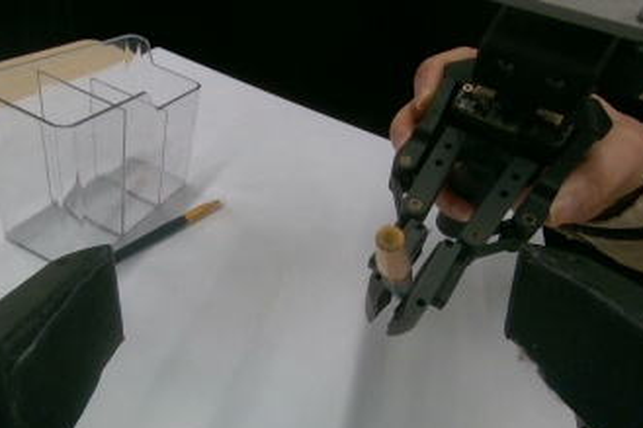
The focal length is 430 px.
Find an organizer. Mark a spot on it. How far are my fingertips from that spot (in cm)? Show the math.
Where the fingertips would meet: pixel (308, 263), depth ≈ 11.4 cm
Organizer: pixel (112, 171), depth ≈ 24.0 cm
Ahead = object depth - fingertip depth = 24.0 - 11.4 = 12.6 cm
Right of the fingertips ≈ -10.0 cm
Down from the fingertips ≈ -4.4 cm
Total distance = √(ahead² + right² + down²) = √(12.6² + (-10.0)² + (-4.4)²) = 16.7 cm
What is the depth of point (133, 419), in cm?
20.3
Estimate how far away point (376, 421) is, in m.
0.233
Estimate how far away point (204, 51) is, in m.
1.004
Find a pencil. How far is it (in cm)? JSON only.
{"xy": [200, 210], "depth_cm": 32.0}
